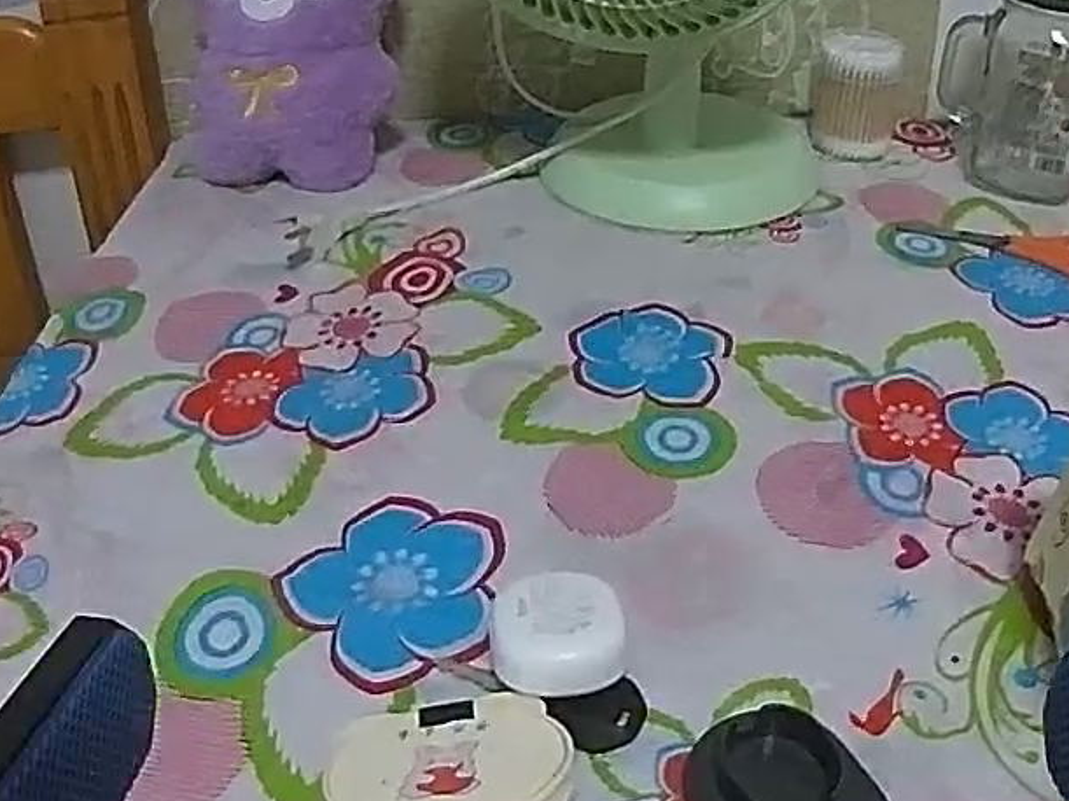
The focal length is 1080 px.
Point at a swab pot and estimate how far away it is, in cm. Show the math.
Position in the image: (858, 97)
Edge pixels: (858, 160), (864, 33)
Span in the image = √((864 - 858)² + (160 - 33)²) = 127 px
Physical span ≈ 8.4 cm
Depth = focal length · physical span / span in the image = 1080 · 8.4 / 127 = 71.4 cm
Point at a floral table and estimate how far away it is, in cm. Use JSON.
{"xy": [583, 394], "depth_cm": 47.7}
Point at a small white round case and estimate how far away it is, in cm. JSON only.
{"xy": [560, 633], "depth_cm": 33.0}
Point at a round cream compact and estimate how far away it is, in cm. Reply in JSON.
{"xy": [447, 779], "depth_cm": 27.9}
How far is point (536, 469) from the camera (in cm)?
43.5
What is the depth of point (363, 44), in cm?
63.8
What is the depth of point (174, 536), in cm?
39.8
